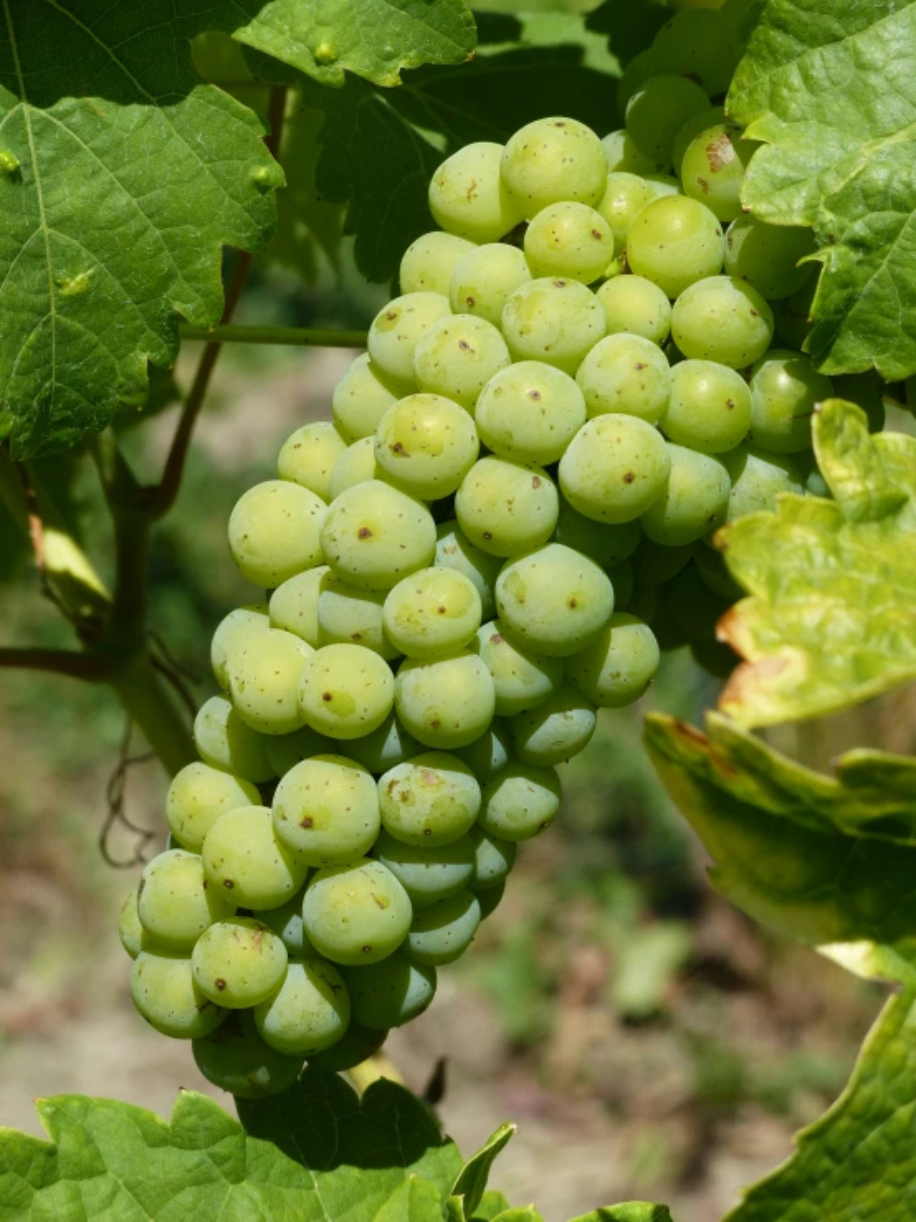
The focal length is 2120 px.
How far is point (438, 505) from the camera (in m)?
0.277
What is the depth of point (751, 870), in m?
0.243
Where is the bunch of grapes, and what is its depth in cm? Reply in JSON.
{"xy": [477, 564], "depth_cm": 26.9}
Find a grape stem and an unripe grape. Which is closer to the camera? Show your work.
Grape stem: at (278, 336), depth: about 31.7 cm
Unripe grape: at (326, 811), depth: about 26.1 cm
Compare the depths: 26.1 < 31.7
Answer: unripe grape
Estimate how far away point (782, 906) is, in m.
0.244
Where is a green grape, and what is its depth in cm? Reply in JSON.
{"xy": [554, 601], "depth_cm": 26.0}
